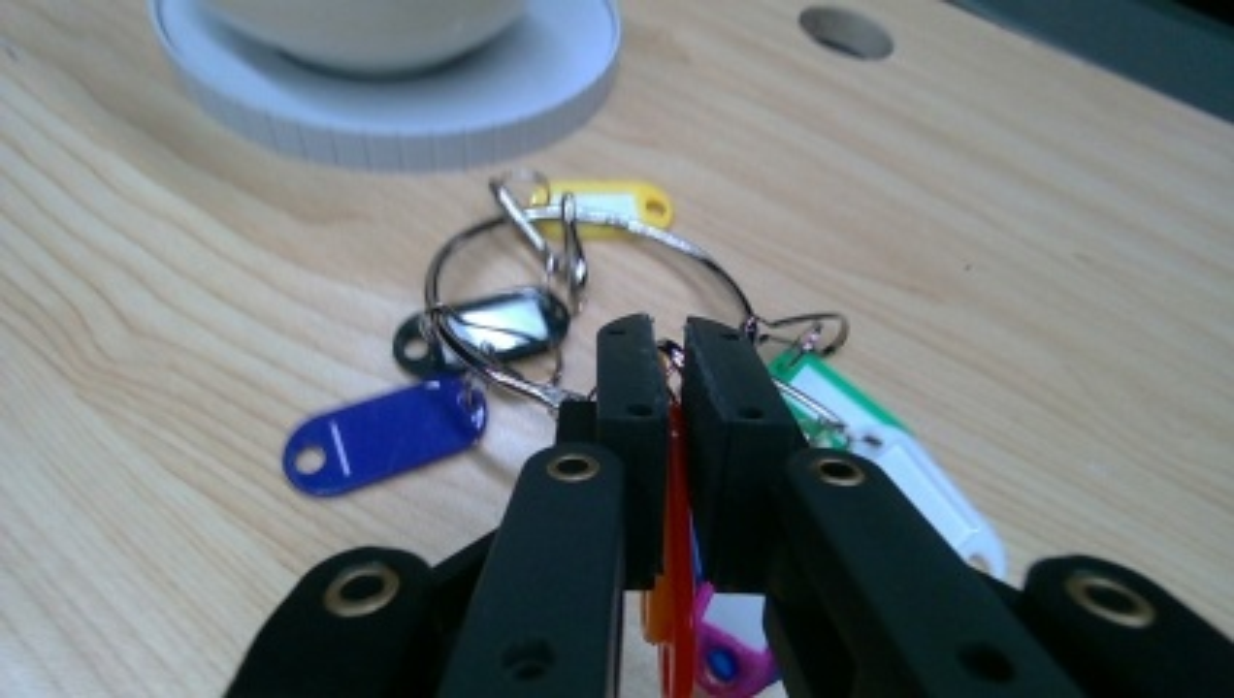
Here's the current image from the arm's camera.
<question>If the yellow tag near <635, 199> and the blue tag near <365, 443> were swept leftward together in the camera's view, which of the yellow tag near <635, 199> or the blue tag near <365, 443> would be at the back, liable to be bumped from behind?
[A] the blue tag
[B] the yellow tag</question>
<answer>B</answer>
<question>After rotating the image 180 degrees, would the yellow tag near <635, 199> be shown higher than the blue tag near <365, 443>?
[A] yes
[B] no</question>
<answer>B</answer>
<question>Which way, right or left in the camera's view, would the yellow tag near <635, 199> move if kicked on the side turned toward the blue tag near <365, 443>?
[A] right
[B] left</question>
<answer>A</answer>
